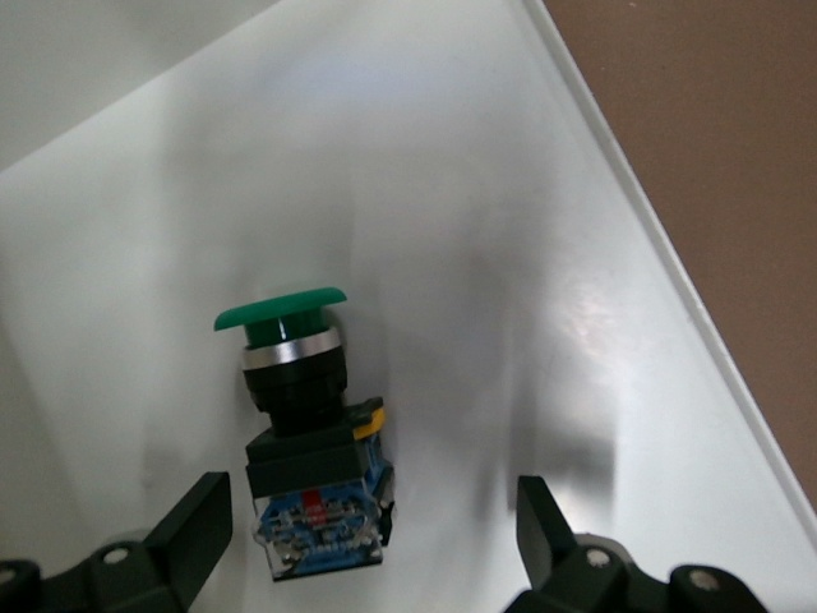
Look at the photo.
How much do I need to move up or down, in my own frame, to center the gripper on the green button at x=300, y=422?
A: up: 29 millimeters
B: down: 29 millimeters
A
how far is the green button at x=300, y=422 off the gripper centerline, left or right?
A: left: 21 millimeters
B: right: 21 millimeters
A
